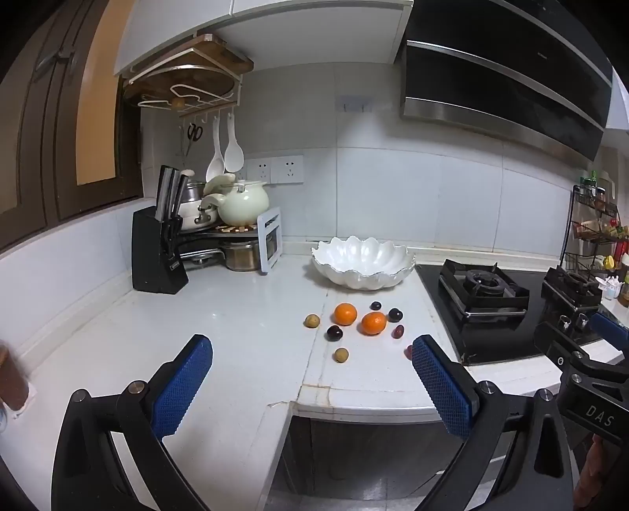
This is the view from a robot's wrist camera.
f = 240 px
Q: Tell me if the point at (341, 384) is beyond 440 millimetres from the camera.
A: no
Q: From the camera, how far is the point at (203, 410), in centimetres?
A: 26.6 centimetres, roughly.
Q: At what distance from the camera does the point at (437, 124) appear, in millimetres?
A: The point at (437, 124) sits about 592 millimetres away.
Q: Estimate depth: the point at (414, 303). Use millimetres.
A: Close to 522 millimetres.
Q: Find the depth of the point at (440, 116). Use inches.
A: Maybe 20.0 inches.
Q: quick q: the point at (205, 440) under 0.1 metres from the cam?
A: no
